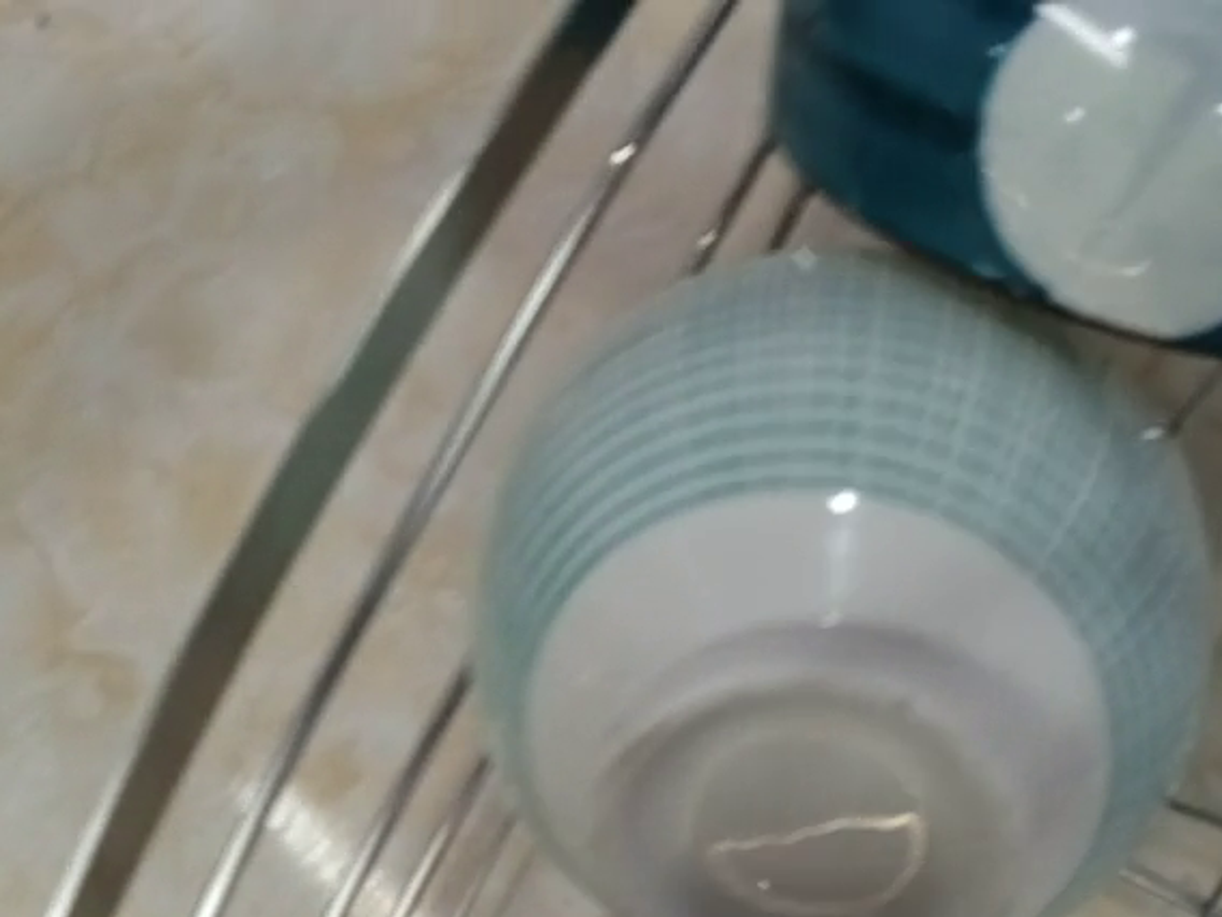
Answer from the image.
Operator: How wide do my fingers need to spread to hold the white-lined teal bowl? Round it.
Robot: Approximately 9 cm
Operator: Say how far the glossy navy mug at (1149, 166) is from the white-lined teal bowl at (844, 629). Round it.
Robot: Approximately 6 cm
